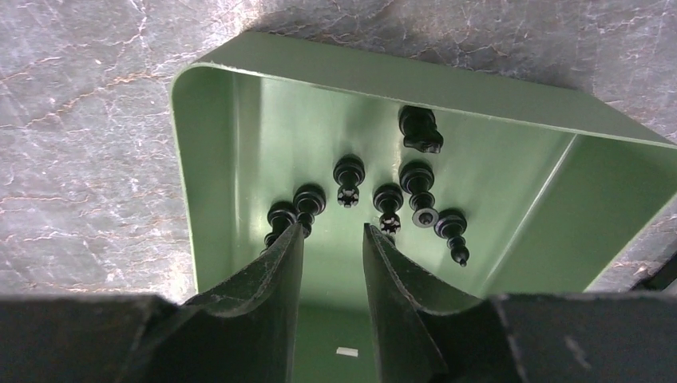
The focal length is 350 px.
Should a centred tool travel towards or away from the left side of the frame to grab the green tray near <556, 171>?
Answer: away from
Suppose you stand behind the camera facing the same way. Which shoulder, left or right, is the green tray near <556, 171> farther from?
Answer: left
